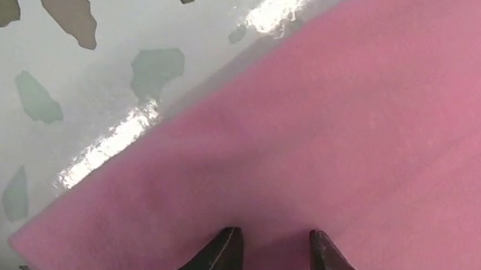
**In gripper-forward terms, how far away is the pink cloth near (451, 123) from the tips? (Unit: metres)**
0.030 metres

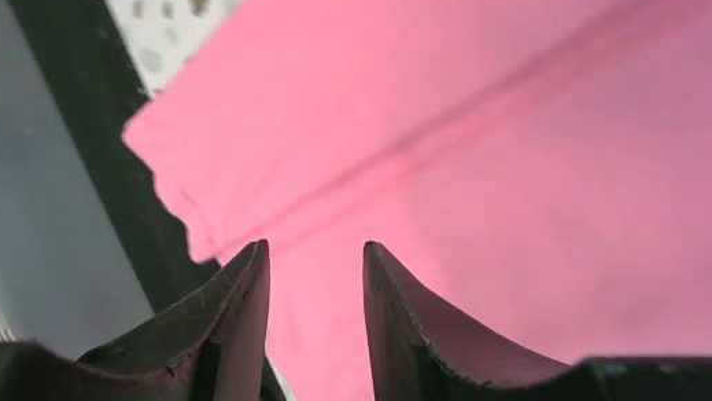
**In gripper-forward terms, how far away is the pink cloth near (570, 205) from the tips? (Unit: metres)**
0.052 metres

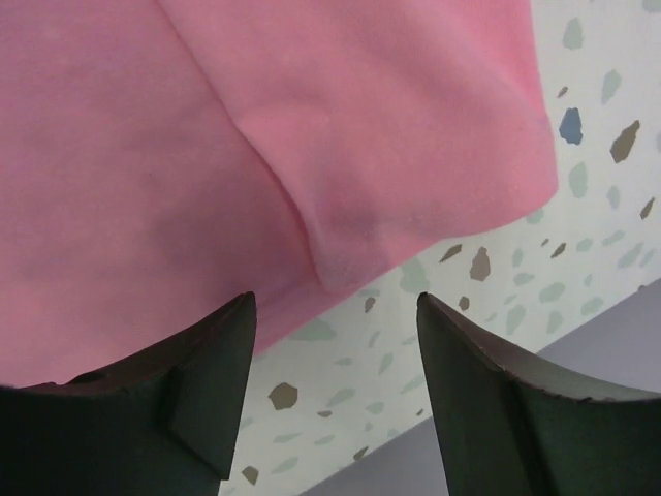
**In gripper-forward terms, how far away is the pink cloth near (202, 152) from the tips? (Unit: metres)**
0.023 metres

